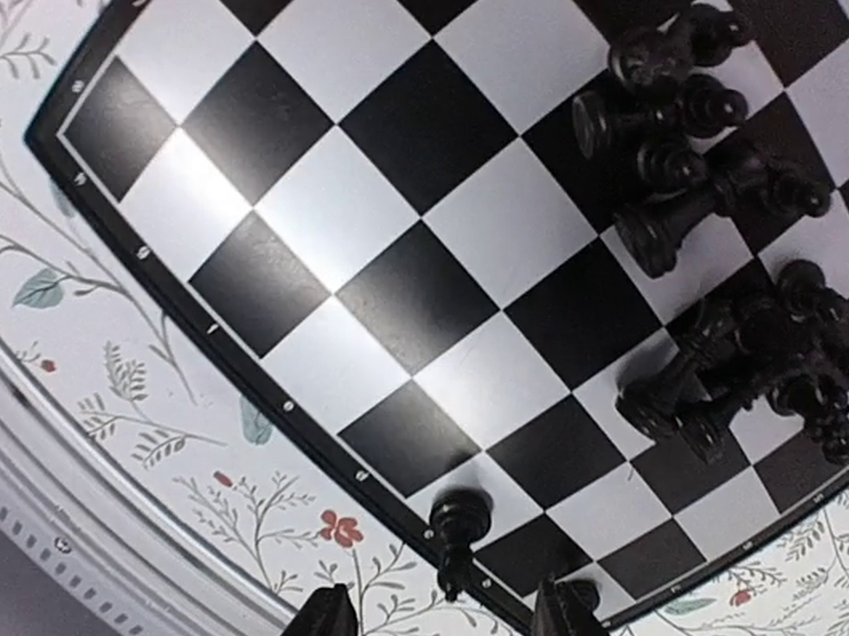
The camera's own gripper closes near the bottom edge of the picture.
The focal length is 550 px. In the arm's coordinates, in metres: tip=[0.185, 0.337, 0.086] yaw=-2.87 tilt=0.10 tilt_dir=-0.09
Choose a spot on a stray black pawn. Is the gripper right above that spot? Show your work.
Stray black pawn: pixel (460, 513)
Spot straight below the gripper: (460, 420)
Error right in the image ~ 0.001 m
Error up in the image ~ -0.029 m
Image right, in the arm's axes = (cos(yaw), sin(yaw)) = (cos(-2.87), sin(-2.87)) = (-0.963, -0.268)
Image up, in the arm's axes = (-sin(yaw), cos(yaw)) = (0.268, -0.963)
Move = error right * image right + error up * image up = 0.001 * (-0.963, -0.268) + (-0.029) * (0.268, -0.963) = (-0.009, 0.028) m
Goal = tip + move = (0.185, 0.337) + (-0.009, 0.028) = (0.176, 0.365) m
Length of the move = sqrt((-0.009)**2 + 0.028**2) = 0.029 m
Lined up (within 0.02 m)? 0.029 >= 0.02, so no
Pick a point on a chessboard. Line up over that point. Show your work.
Chessboard: pixel (319, 141)
Spot straight below the gripper: (460, 420)
Error right in the image ~ -0.033 m
Error up in the image ~ 0.078 m
Image right, in the arm's axes = (cos(yaw), sin(yaw)) = (cos(-2.87), sin(-2.87)) = (-0.963, -0.268)
Image up, in the arm's axes = (-sin(yaw), cos(yaw)) = (0.268, -0.963)
Move = error right * image right + error up * image up = -0.033 * (-0.963, -0.268) + 0.078 * (0.268, -0.963) = (0.053, -0.066) m
Goal = tip + move = (0.185, 0.337) + (0.053, -0.066) = (0.238, 0.271) m
Length of the move = sqrt(0.053**2 + (-0.066)**2) = 0.085 m
Lined up before moving (within 0.02 m)? 0.085 >= 0.02, so no
